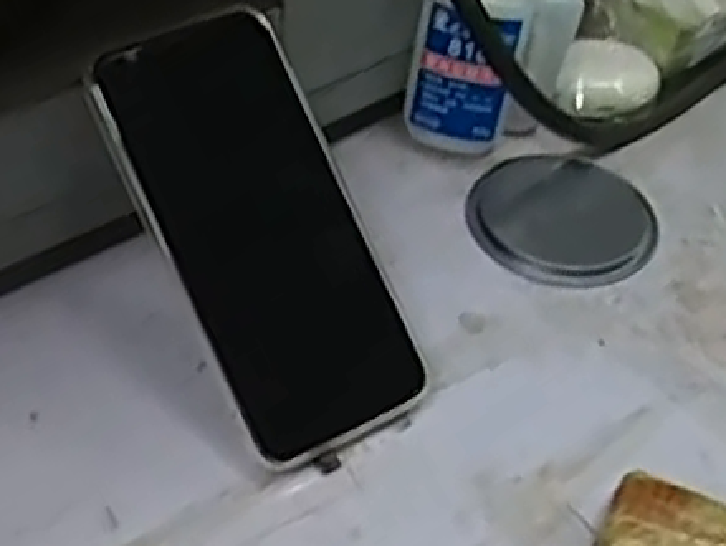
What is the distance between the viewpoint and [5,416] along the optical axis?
433 millimetres

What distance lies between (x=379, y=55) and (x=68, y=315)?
181 mm

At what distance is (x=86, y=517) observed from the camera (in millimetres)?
408

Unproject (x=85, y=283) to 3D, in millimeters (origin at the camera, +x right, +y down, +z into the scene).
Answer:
(-112, 4, 475)

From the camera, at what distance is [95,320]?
46.4cm

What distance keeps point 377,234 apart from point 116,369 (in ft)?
0.43

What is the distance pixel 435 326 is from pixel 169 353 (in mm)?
107

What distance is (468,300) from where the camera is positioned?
1.628ft

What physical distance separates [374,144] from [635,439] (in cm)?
19.0

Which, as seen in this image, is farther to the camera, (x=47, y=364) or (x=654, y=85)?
(x=654, y=85)

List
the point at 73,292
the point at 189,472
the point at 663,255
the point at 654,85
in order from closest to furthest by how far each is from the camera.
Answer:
the point at 189,472, the point at 73,292, the point at 663,255, the point at 654,85

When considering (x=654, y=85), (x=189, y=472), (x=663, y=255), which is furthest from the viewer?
(x=654, y=85)

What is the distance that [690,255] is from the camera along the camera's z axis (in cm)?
52.6

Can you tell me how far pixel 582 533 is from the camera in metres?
0.41

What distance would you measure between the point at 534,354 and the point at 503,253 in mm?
60

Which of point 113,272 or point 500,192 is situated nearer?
point 113,272

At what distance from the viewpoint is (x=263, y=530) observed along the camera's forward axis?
0.41m

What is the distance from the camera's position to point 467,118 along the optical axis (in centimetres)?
54.6

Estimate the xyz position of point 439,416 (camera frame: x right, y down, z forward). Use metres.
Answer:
(0.029, 0.054, 0.448)

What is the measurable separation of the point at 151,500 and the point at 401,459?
9.1 cm

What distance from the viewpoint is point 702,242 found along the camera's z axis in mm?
531

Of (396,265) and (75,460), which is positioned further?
(396,265)

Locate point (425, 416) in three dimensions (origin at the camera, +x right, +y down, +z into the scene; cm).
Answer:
(2.4, 5.4, 44.7)
